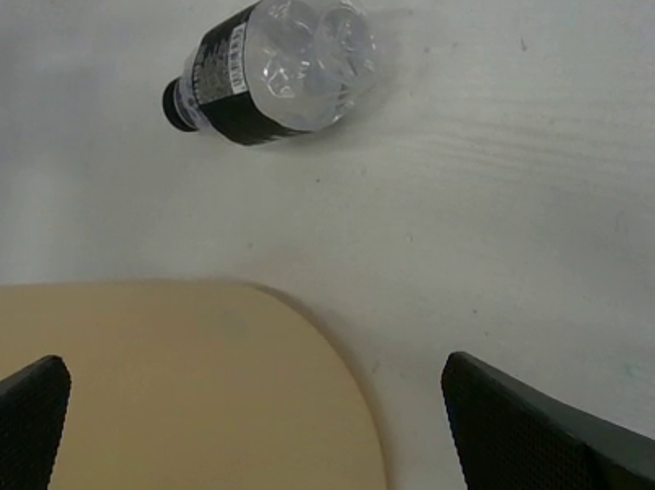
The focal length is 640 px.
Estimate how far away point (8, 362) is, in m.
0.22
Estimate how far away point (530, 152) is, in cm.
25.7
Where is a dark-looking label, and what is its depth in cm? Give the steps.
Pixel: (219, 70)
Opposite edges: (217, 27), (256, 144)
Span in the image = √((256 − 217)² + (144 − 27)²) = 123 px
Actual span ≈ 5.7 cm
Distance from the camera = focal length × actual span ÷ span in the image = 640 × 5.7 ÷ 123 = 29.7 cm
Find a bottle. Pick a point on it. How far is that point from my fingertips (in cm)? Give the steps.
Where the fingertips would meet: at (256, 349), depth ≈ 14.9 cm
Bottle: at (287, 65), depth ≈ 26.4 cm
Forward = object depth − fingertip depth = 26.4 − 14.9 = 11.5 cm
Right of the fingertips ≈ 1.2 cm
Down from the fingertips ≈ -10.3 cm
Distance = √(forward² + right² + down²) = √(11.5² + 1.2² + (-10.3)²) = 15.5 cm
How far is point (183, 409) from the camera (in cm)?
24.1
